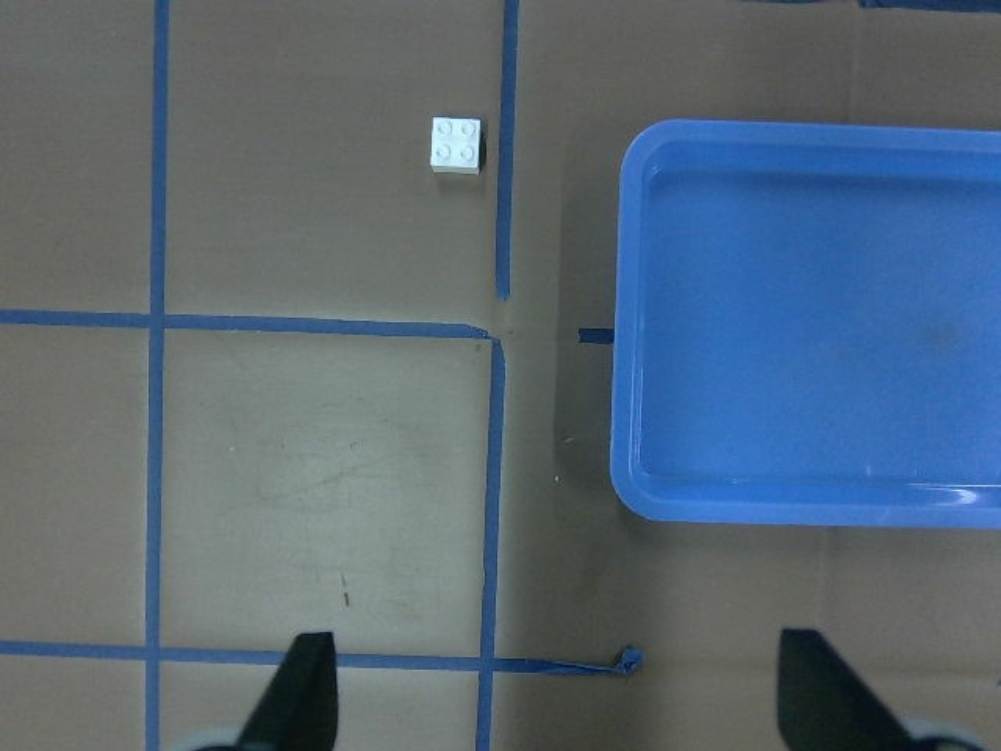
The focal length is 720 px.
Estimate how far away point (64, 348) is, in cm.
51.5
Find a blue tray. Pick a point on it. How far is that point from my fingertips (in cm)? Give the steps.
Where the fingertips would meet: at (560, 638), depth ≈ 16.0 cm
Blue tray: at (807, 316), depth ≈ 51.1 cm
Ahead = object depth − fingertip depth = 51.1 − 16.0 = 35.1 cm
Right of the fingertips ≈ 20.1 cm
Down from the fingertips ≈ -10.0 cm
Straight-line distance = √(ahead² + right² + down²) = √(35.1² + 20.1² + (-10.0)²) = 41.7 cm
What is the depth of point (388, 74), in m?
0.507
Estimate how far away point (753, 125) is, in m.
0.474
